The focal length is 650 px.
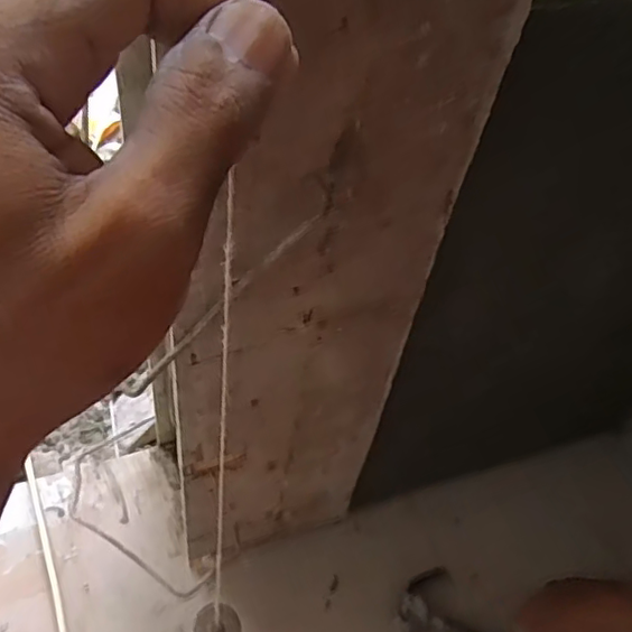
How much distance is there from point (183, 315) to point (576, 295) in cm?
50.7

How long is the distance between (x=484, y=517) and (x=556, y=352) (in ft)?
0.66

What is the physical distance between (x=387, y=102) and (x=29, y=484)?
0.59 metres

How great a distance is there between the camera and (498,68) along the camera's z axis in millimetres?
314

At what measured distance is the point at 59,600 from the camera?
63.2 cm

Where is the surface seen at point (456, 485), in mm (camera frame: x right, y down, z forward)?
(157, 191, 758)

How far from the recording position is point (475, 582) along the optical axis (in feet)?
2.34

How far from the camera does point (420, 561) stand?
719 mm

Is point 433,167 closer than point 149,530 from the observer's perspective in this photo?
Yes

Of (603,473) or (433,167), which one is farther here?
(603,473)

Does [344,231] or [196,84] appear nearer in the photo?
[196,84]

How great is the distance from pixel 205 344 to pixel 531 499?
1.672 feet

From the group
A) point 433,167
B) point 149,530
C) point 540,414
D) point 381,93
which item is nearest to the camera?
point 381,93

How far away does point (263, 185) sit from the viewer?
31.8 cm

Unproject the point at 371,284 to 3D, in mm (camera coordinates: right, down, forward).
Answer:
(34, -20, 405)

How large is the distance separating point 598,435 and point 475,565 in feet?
0.66

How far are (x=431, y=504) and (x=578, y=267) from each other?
30.4 cm

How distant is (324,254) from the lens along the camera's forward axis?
0.38 m

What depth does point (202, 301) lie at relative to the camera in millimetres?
366

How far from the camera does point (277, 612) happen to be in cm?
65.3

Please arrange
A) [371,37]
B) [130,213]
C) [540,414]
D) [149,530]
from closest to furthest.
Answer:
[130,213], [371,37], [149,530], [540,414]

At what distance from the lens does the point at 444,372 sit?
0.76m

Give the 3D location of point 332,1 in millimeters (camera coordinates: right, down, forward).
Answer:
(6, -125, 256)
